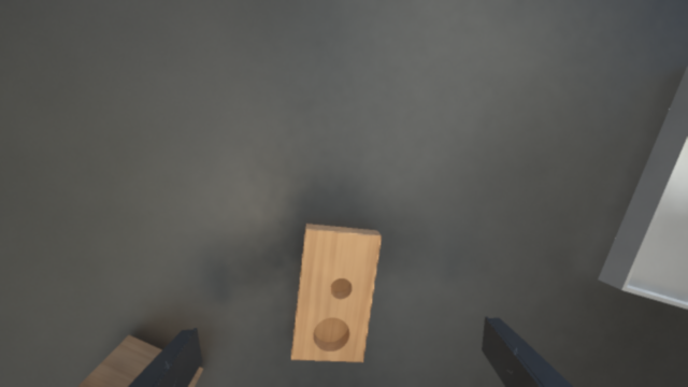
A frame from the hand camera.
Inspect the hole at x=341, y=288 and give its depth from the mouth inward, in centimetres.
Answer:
0.8
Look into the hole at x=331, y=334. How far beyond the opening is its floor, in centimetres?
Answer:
0.7
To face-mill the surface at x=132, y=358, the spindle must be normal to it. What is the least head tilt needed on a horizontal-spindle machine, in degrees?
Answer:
0
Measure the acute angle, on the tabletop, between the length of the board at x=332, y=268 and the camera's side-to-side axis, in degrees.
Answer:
83
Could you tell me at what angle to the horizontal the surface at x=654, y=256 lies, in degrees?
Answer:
0
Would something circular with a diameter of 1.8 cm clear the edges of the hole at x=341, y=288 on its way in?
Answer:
no
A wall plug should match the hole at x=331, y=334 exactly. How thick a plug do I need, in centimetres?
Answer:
1.8
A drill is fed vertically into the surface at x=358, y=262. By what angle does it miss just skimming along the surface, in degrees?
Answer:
90
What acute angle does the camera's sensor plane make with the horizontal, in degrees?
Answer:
10
